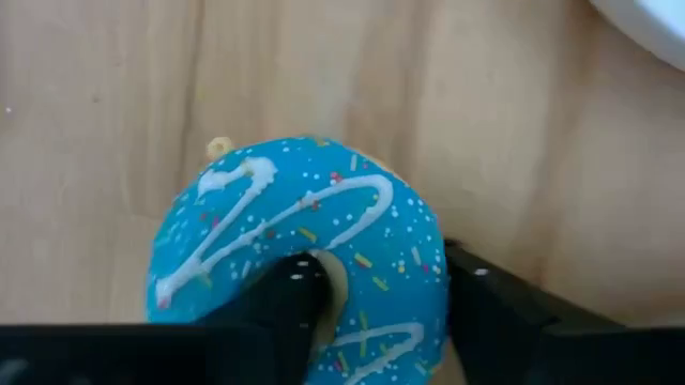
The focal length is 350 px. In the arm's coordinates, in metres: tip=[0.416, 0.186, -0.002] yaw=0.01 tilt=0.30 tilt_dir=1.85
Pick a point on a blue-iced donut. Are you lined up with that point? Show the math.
Blue-iced donut: pixel (375, 241)
Spot straight below the gripper: (378, 252)
Gap right in the picture ≈ -0.002 m
Gap up in the picture ≈ 0.009 m
Picture right, in the arm's axes = (cos(yaw), sin(yaw)) = (cos(0.01), sin(0.01)) = (1.000, 0.010)
Picture up, in the arm's axes = (-sin(yaw), cos(yaw)) = (-0.010, 1.000)
Move = gap right × picture right + gap up × picture up = -0.002 × (1.000, 0.010) + 0.009 × (-0.010, 1.000) = (-0.002, 0.009) m
Goal = tip + move = (0.416, 0.186) + (-0.002, 0.009) = (0.414, 0.195) m
Length of the move = √((-0.002)² + 0.009²) = 0.009 m
Lined up (within 0.02 m)? 0.009 < 0.02, so yes
